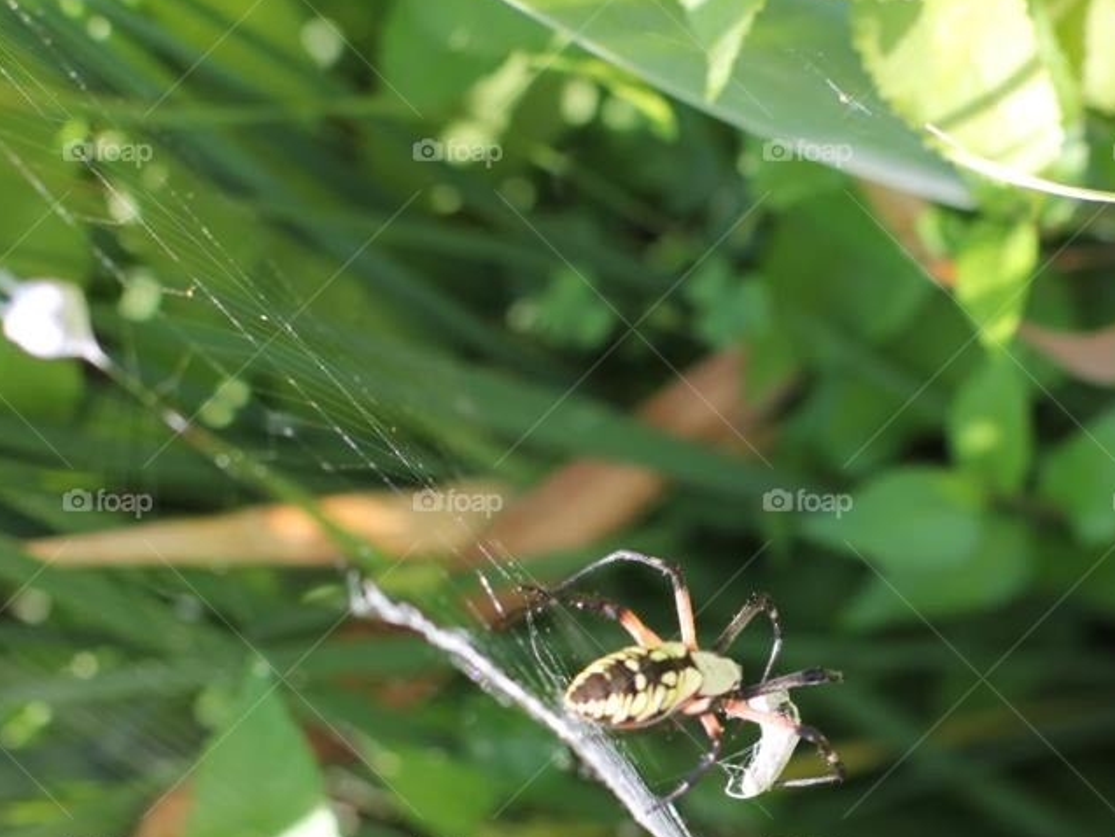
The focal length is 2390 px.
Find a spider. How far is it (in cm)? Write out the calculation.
Position in the image: (685, 676)
Edge pixels: (524, 589), (842, 764)
Span in pixels = √((842 - 524)² + (764 - 589)²) = 363 px
Physical span ≈ 5.0 cm
Distance = focal length · physical span / span in pixels = 2390 · 5.0 / 363 = 32.9 cm
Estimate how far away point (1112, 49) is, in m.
0.351
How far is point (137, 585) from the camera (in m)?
0.432
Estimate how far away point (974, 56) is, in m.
0.318
